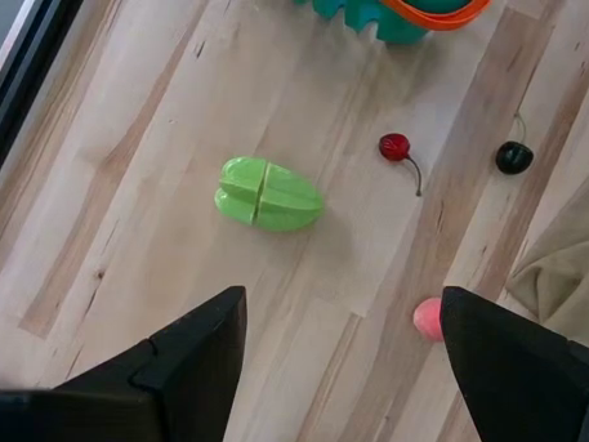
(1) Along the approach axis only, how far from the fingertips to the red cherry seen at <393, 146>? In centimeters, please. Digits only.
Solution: 22.4
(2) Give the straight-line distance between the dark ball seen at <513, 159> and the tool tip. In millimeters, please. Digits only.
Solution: 257
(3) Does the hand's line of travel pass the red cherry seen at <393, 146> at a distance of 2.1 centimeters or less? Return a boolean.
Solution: false
